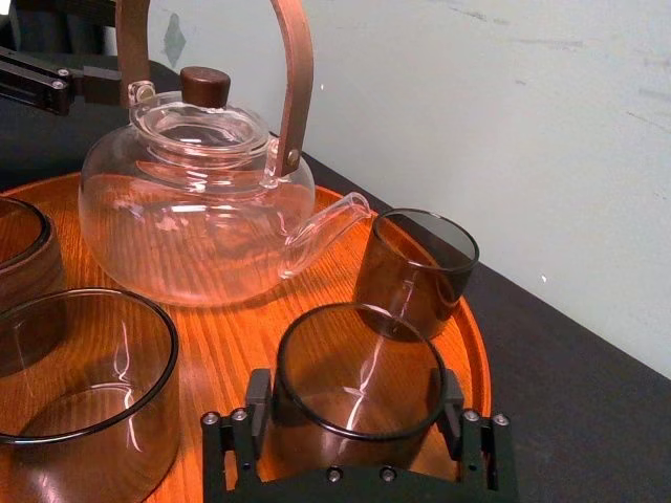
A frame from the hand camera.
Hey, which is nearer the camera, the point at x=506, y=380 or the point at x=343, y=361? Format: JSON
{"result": "point at x=343, y=361"}

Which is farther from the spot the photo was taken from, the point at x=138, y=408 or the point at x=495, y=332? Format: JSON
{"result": "point at x=495, y=332"}

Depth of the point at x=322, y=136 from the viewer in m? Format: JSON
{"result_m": 0.483}

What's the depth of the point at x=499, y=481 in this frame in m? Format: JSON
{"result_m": 0.135}

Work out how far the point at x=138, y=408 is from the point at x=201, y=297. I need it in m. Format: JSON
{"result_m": 0.109}

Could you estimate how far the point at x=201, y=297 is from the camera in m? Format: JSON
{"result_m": 0.232}

